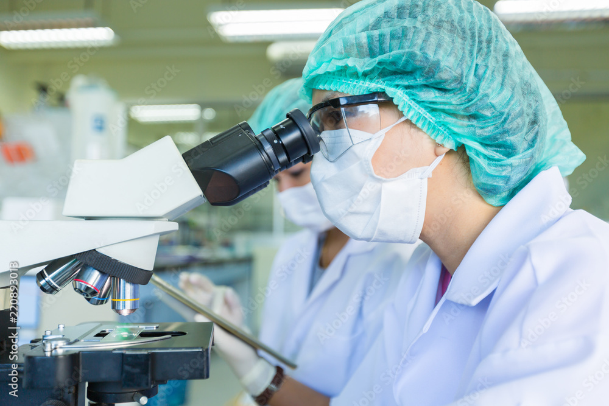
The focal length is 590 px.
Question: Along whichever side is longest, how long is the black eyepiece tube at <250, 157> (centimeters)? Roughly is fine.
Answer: 11

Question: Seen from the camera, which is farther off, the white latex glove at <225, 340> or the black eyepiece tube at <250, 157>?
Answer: white latex glove

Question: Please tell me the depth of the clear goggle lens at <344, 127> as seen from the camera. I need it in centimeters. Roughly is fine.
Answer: 58

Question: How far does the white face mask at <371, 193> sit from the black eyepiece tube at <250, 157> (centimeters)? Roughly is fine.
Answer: 14

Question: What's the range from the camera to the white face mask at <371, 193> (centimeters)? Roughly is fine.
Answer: 57

